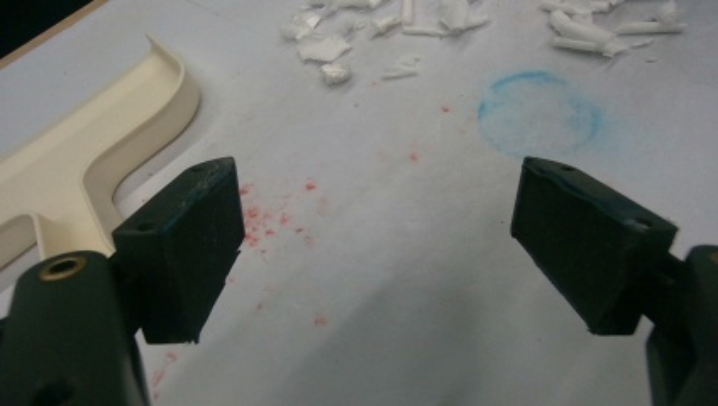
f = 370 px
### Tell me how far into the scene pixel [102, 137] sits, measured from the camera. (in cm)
Maybe 21.8 cm.

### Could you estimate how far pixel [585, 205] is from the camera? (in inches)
That's 3.0 in.

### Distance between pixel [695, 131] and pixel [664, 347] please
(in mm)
About 107 mm, straight-line.

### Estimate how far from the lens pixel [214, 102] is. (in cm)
It's roughly 21.1 cm from the lens.

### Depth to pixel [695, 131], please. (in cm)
Maybe 13.0 cm.

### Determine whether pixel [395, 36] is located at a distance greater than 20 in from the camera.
No.

